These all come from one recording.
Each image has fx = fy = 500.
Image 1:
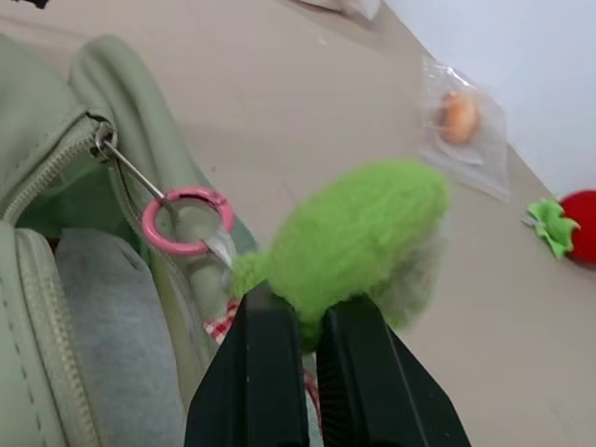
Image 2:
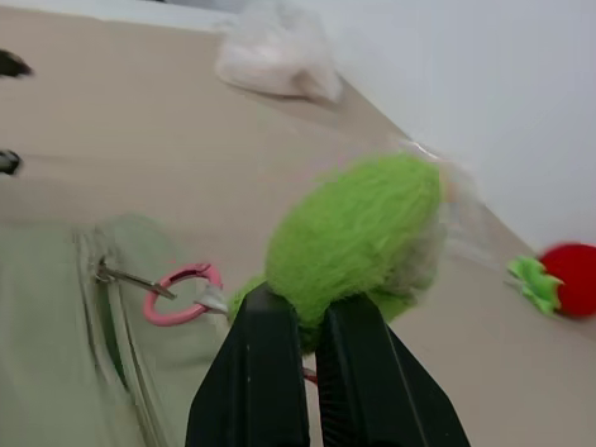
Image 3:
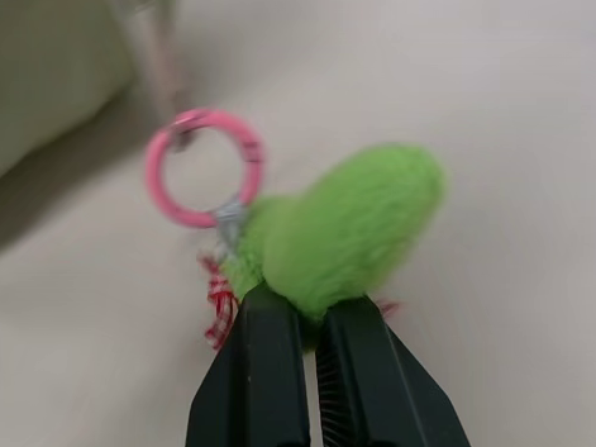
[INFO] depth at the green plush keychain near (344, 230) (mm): 77
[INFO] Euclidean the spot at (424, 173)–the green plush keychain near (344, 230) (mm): 15
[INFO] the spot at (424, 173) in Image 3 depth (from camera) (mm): 78
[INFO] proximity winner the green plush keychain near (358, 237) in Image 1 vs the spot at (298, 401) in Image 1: spot at (298, 401) in Image 1
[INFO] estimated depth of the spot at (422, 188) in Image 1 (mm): 89
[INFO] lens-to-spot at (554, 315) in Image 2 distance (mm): 531
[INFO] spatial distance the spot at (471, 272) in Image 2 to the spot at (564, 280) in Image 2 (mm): 103
